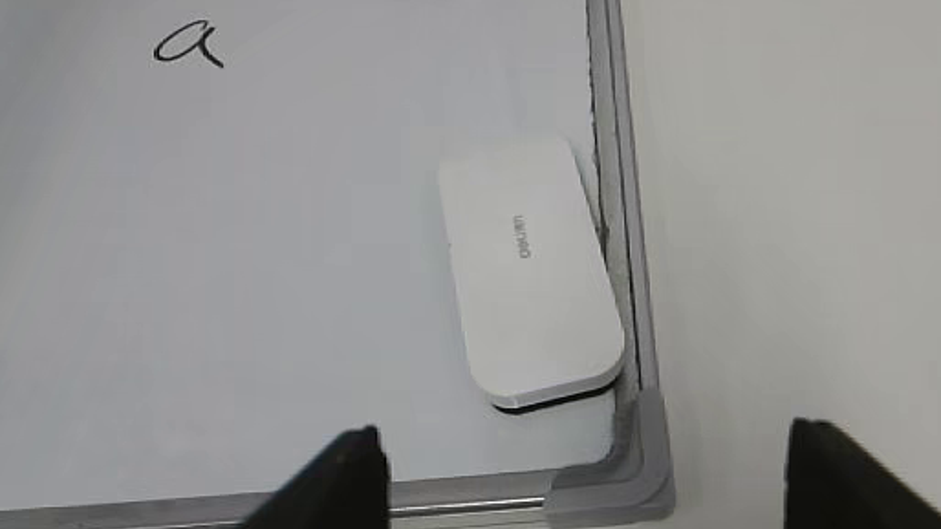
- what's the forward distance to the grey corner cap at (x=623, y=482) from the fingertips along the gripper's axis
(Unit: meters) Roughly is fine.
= 0.17
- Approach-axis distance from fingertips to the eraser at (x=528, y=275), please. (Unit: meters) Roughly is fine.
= 0.25
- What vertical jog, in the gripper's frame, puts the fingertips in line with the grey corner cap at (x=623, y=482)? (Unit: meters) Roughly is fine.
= down by 0.12
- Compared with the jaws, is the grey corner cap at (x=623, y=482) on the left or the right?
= right
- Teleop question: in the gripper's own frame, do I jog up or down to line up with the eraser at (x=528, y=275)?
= down
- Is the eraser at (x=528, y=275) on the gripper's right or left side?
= left
